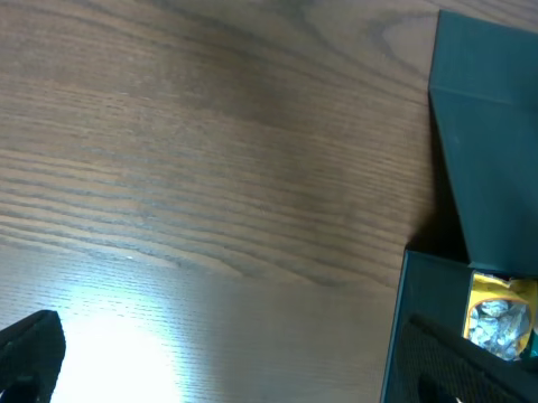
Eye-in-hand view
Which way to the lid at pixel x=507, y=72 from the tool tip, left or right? I'd say right.
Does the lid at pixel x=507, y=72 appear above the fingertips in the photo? Yes.
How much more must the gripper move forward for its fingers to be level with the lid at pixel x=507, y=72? Something like 327 millimetres.
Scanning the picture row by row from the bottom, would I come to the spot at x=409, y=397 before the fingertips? Yes.
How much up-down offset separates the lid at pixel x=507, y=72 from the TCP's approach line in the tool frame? It's 29 millimetres up.
